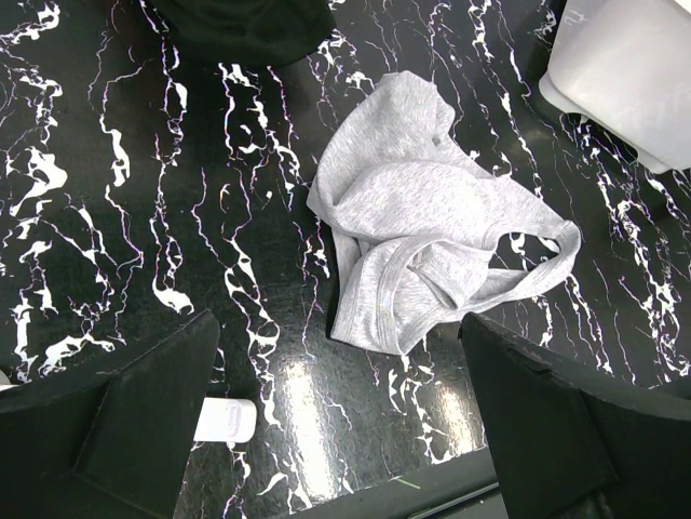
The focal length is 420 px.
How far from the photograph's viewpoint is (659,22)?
0.39 metres

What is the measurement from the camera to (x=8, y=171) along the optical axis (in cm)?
31.6

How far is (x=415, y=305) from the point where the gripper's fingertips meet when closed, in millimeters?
224

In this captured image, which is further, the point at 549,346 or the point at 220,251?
the point at 549,346

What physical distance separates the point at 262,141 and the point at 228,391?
223 millimetres

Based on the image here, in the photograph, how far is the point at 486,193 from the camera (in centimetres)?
41.1

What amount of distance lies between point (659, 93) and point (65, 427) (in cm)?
58.6

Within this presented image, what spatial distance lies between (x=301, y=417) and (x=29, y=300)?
21.6cm

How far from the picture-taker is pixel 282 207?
378mm

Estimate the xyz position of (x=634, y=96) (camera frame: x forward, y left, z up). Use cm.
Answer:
(47.0, -32.5, 18.8)

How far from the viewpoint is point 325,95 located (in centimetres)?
42.7

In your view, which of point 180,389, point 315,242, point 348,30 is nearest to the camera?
point 180,389

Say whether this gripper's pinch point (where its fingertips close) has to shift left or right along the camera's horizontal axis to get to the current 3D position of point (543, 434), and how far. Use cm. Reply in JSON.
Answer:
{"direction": "right", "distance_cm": 4.4}

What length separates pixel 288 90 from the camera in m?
0.41

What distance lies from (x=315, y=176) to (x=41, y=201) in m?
0.21

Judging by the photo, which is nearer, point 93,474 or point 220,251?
point 93,474

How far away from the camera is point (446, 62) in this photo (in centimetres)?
49.5

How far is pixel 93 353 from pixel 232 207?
15.4 cm

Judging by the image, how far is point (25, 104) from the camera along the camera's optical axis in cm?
33.4

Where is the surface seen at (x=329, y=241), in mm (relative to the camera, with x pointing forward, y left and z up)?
(383, 16, 20)

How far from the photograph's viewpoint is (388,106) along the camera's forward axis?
0.36 meters

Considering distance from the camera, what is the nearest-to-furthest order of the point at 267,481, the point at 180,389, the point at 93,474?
the point at 93,474 → the point at 180,389 → the point at 267,481

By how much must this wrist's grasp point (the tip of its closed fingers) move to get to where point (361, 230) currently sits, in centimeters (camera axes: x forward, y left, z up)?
(20.0, -1.4, 4.6)

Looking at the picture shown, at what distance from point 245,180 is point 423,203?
0.518 feet

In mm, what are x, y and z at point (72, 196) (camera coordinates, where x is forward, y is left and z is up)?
(325, 214, 53)

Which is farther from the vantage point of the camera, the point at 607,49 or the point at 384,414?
the point at 607,49

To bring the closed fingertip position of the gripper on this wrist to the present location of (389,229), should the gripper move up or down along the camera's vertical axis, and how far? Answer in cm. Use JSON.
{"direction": "up", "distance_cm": 4.7}
